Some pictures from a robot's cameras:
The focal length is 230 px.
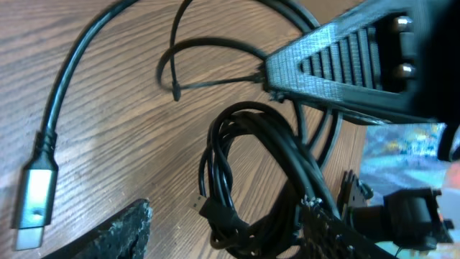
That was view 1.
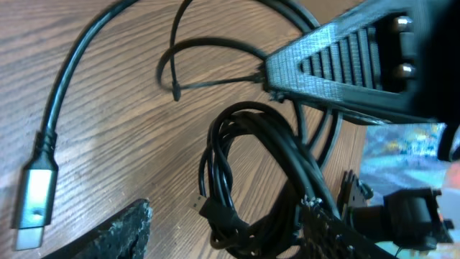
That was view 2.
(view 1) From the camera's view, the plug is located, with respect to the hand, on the left.
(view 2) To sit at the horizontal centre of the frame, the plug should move right.
